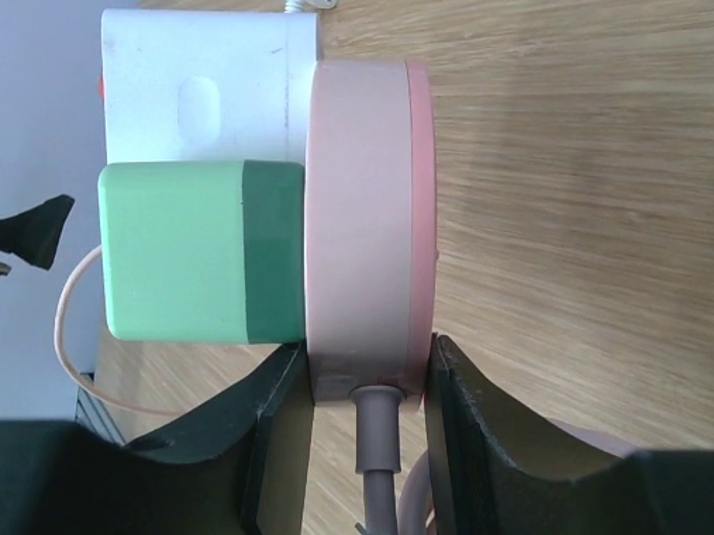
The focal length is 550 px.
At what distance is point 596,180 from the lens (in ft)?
0.73

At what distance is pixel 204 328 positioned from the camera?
12.3 centimetres

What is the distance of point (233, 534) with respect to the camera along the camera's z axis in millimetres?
72

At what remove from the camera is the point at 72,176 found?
80.5 centimetres

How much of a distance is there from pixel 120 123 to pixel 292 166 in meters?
0.05

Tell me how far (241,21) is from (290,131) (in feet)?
0.10

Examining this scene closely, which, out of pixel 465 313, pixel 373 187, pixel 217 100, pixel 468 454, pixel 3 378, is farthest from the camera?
pixel 3 378

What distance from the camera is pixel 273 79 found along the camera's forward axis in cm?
14.5

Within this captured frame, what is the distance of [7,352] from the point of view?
0.82 metres

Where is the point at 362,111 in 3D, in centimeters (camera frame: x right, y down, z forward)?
(0.1, -3.4, 12.2)

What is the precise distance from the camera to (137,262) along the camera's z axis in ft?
0.40

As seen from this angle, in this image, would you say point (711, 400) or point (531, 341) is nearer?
point (711, 400)

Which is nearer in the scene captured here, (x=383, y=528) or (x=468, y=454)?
(x=468, y=454)

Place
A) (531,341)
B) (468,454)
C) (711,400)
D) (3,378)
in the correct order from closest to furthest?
(468,454)
(711,400)
(531,341)
(3,378)

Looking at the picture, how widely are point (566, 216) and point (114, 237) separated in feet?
0.59

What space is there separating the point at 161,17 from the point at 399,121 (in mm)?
72

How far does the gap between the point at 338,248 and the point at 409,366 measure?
32mm

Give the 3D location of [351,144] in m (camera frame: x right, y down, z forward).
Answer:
(-0.001, -0.026, 0.118)

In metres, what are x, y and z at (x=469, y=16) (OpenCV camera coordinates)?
(0.058, -0.129, 0.283)

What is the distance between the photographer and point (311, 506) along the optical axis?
0.37 meters

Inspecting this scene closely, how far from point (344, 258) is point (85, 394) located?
0.87m

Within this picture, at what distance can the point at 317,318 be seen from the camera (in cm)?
11.8

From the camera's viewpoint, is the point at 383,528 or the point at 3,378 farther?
the point at 3,378
